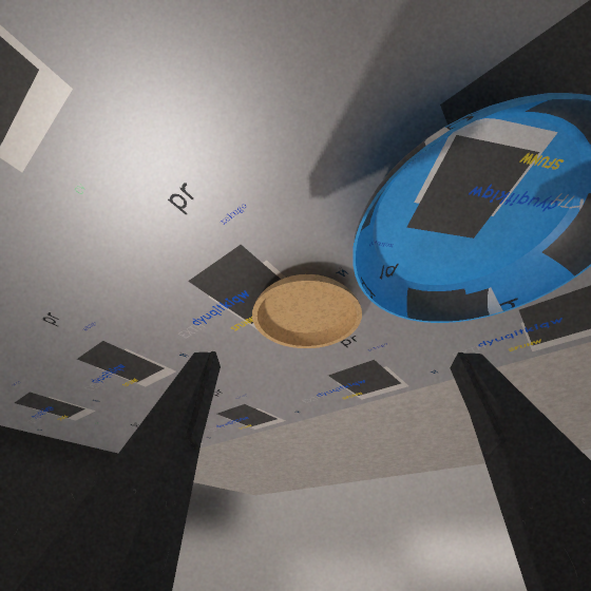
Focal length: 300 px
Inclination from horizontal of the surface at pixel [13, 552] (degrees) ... 90
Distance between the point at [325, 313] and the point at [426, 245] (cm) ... 7.8
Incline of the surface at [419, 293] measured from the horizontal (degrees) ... 50
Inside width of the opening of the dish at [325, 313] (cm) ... 6.4
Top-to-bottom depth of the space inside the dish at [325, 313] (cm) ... 0.9
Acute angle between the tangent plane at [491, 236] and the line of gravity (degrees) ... 90
